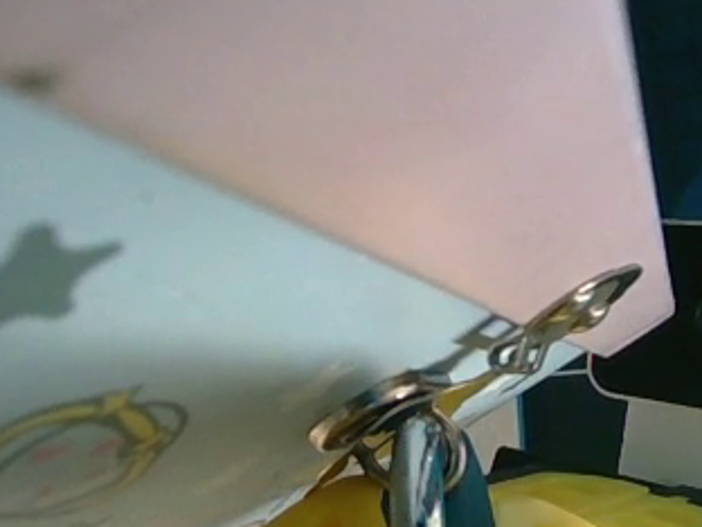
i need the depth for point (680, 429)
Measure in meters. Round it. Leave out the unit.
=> 0.20
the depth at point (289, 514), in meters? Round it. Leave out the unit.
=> 0.09
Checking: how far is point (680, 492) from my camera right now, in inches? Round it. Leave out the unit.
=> 7
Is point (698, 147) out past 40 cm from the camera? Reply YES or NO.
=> YES
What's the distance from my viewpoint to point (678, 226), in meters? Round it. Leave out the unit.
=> 0.19
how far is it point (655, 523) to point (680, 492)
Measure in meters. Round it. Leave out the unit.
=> 0.03
